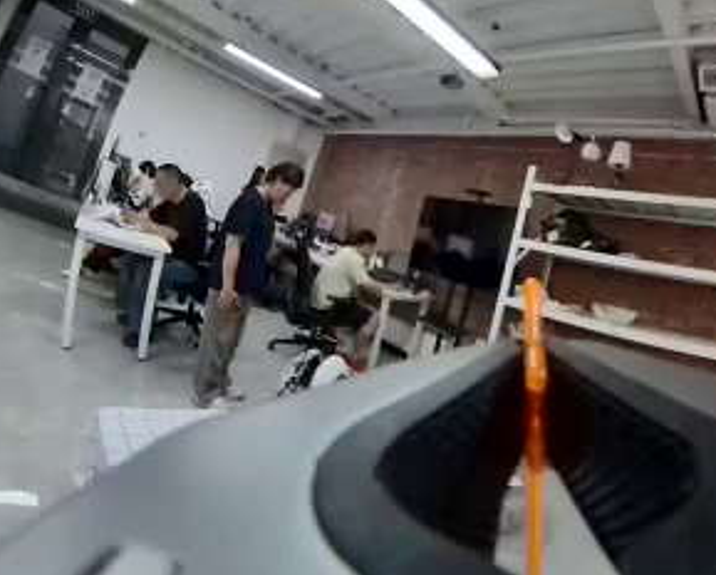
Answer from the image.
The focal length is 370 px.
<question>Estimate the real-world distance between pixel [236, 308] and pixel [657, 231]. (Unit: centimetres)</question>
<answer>Approximately 283.2 centimetres</answer>
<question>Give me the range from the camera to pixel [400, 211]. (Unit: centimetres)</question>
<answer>Approximately 451.6 centimetres</answer>
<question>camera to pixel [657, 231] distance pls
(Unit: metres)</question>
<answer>Approximately 2.149 metres</answer>
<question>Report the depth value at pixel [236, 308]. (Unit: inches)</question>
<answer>Approximately 87.6 inches</answer>
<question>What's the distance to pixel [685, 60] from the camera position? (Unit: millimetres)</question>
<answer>Approximately 1305 millimetres</answer>
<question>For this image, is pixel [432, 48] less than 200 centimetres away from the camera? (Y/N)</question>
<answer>N</answer>
